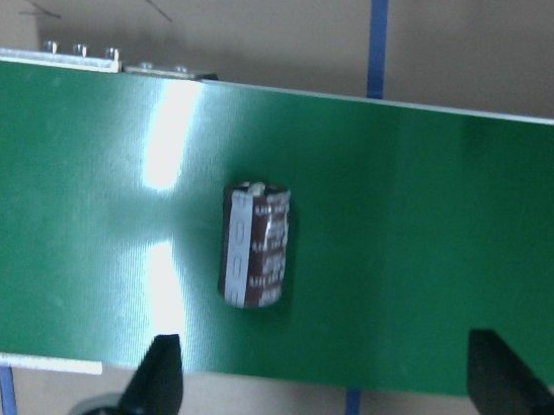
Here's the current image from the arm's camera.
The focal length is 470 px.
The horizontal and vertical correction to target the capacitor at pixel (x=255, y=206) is 3 centimetres to the left and 4 centimetres up.
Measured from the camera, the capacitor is 21 centimetres away.
